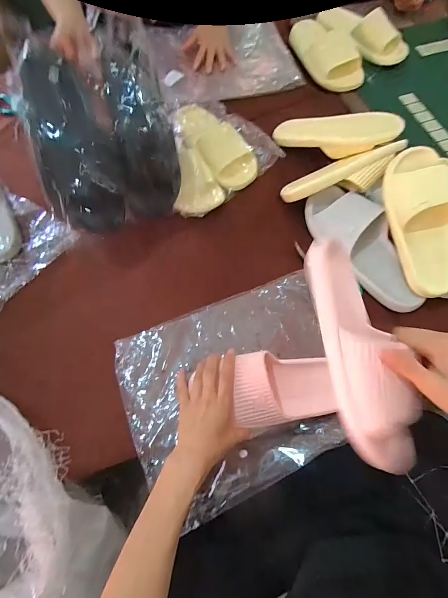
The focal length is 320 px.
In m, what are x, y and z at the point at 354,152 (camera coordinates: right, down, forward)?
(0.265, -0.298, 0.644)

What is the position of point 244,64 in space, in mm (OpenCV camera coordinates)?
(54, -613, 828)

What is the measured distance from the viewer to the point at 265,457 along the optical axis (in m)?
0.450

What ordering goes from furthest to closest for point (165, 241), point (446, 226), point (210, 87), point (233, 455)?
1. point (210, 87)
2. point (165, 241)
3. point (446, 226)
4. point (233, 455)

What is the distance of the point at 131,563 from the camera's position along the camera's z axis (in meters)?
0.317

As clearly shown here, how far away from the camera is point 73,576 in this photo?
427 millimetres

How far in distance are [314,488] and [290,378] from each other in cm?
18.9

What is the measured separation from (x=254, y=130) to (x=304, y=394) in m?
0.555

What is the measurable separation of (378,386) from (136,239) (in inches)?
19.39

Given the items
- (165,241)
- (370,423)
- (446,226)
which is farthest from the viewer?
(165,241)

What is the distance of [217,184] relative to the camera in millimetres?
649

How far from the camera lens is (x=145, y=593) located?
305mm

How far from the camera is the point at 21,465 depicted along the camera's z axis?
1.313 feet

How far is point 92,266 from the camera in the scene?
0.605 metres

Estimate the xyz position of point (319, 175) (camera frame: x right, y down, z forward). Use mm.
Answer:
(185, -242, 616)

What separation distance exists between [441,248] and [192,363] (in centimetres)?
45.6

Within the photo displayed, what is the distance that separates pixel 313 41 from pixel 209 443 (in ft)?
3.049

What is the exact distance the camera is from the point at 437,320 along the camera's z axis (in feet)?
1.764

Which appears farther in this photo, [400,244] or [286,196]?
[286,196]

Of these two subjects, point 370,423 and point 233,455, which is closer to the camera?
point 370,423

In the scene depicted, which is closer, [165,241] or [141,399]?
[141,399]

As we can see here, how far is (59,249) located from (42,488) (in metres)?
0.396

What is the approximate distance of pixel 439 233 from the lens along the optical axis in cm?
51.8
